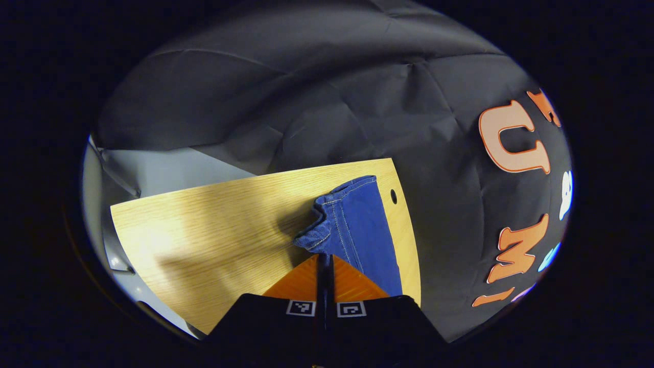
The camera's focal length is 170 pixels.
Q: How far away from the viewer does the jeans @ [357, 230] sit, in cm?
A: 32.0
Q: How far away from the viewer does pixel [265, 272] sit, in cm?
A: 15.9
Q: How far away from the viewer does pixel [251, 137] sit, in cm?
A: 74.8
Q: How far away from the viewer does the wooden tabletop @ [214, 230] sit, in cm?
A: 13.5
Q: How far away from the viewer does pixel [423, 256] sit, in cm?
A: 67.9
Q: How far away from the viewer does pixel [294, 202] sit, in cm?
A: 22.5
